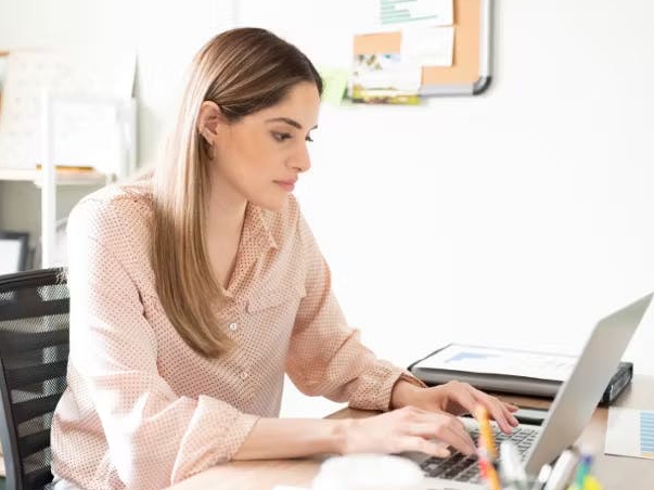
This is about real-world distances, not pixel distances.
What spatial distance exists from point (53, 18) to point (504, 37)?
126 centimetres

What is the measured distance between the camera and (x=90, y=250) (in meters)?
1.28

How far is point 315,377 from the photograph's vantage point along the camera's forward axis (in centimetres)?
158

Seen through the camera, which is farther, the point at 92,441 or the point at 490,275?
the point at 490,275

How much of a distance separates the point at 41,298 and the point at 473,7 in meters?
1.10

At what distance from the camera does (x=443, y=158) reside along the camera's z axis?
2115 millimetres

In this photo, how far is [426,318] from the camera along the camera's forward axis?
2.17 m

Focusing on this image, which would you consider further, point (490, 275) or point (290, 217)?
point (490, 275)

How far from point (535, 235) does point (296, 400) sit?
0.72m

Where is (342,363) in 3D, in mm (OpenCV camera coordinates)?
(24, 188, 1536)

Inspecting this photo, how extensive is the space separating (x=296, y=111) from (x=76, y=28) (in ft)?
4.48

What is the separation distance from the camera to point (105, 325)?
122 centimetres

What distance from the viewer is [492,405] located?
1320 millimetres

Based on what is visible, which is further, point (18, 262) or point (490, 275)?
point (18, 262)

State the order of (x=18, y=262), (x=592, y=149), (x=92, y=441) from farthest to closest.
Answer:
(x=18, y=262)
(x=592, y=149)
(x=92, y=441)

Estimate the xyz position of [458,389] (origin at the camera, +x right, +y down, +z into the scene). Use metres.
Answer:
(0.19, 0.21, 1.38)

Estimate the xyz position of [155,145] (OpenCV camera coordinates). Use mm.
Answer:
(-440, -255, 2476)

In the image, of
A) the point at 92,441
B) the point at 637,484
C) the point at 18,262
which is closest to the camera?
the point at 637,484

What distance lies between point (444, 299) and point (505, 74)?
0.50 m

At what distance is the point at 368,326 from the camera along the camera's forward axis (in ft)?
7.36

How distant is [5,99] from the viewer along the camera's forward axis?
2.61 metres

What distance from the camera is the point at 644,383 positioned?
168 centimetres

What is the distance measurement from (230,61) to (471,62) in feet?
2.65
